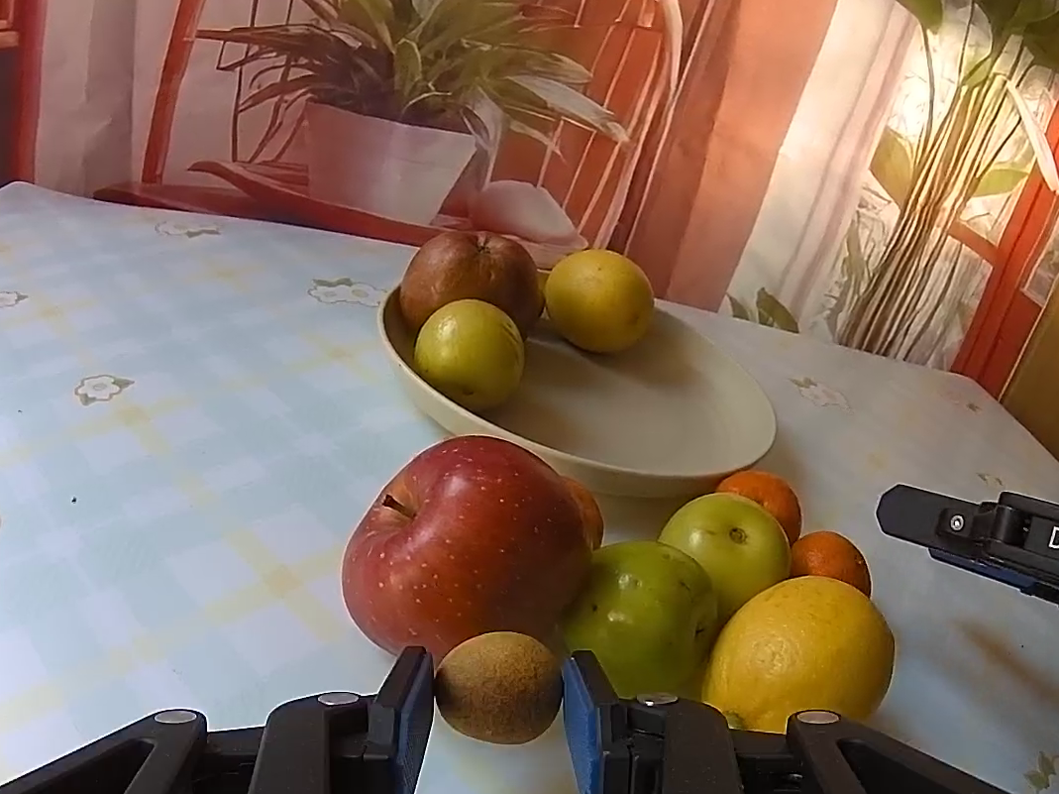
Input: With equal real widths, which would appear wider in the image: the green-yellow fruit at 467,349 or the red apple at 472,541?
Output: the red apple
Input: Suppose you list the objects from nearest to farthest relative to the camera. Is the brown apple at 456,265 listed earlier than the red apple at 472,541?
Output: no
